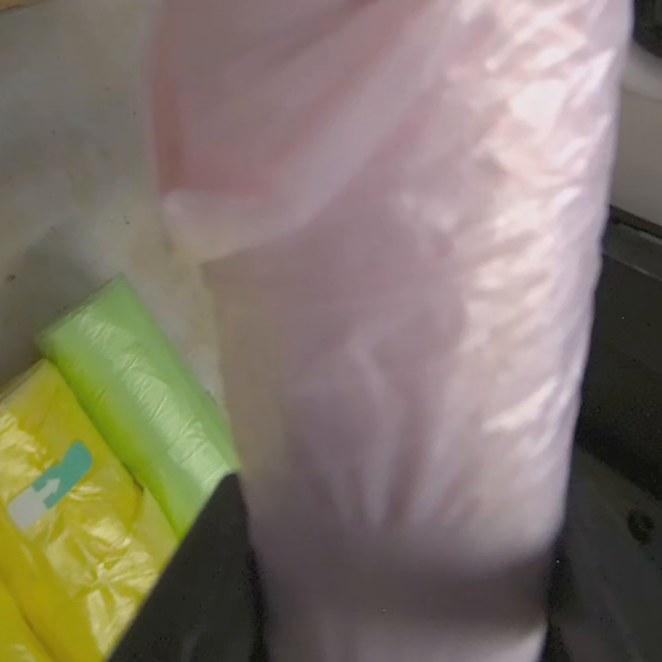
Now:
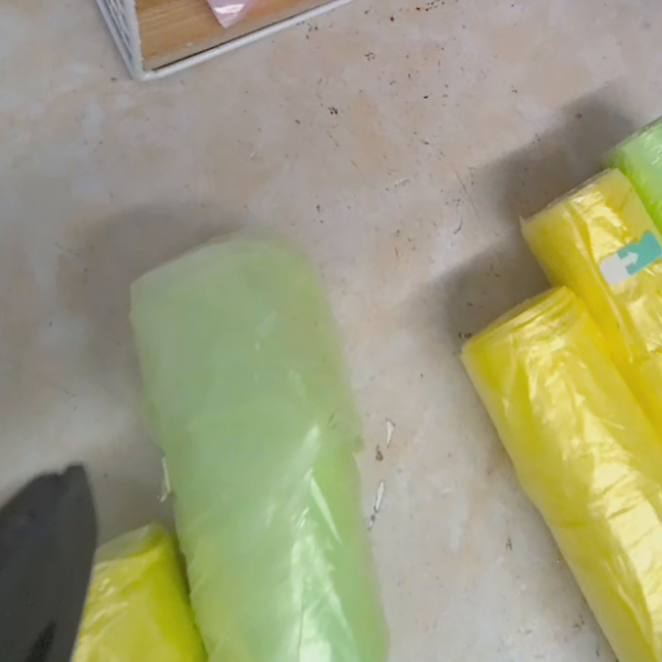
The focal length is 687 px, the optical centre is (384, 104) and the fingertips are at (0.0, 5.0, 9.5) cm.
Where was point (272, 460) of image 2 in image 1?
out of view
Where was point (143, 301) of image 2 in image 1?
out of view
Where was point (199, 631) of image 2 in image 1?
out of view
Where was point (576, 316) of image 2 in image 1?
out of view
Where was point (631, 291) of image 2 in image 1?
[50, 529]
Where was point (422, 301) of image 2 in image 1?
out of view
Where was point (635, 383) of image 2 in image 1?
[53, 641]
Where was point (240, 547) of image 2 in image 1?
out of view
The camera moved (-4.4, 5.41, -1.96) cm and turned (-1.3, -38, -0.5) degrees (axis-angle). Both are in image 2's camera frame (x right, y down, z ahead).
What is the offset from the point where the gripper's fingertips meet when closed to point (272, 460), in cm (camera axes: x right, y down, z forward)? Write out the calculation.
In image 1: out of view, so can't triangulate
Depth ≈ 21.0 cm
Right of the camera ≈ -3.5 cm
Down from the camera ≈ 10.2 cm
From the fingertips = (right, down, depth) - fingertips = (-3.5, 10.2, 21.0) - (0.0, 5.0, 9.5) = (-3.5, 5.2, 11.5) cm
Would the fingertips close on that exact spot? no
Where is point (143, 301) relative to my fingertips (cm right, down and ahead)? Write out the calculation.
In image 1: out of view, so can't triangulate
Depth ≈ 22.6 cm
Right of the camera ≈ -8.0 cm
Down from the camera ≈ 6.1 cm
From the fingertips = (right, down, depth) - fingertips = (-8.0, 6.1, 22.6) - (0.0, 5.0, 9.5) = (-8.0, 1.1, 13.1) cm
Would the fingertips close on that exact spot? no
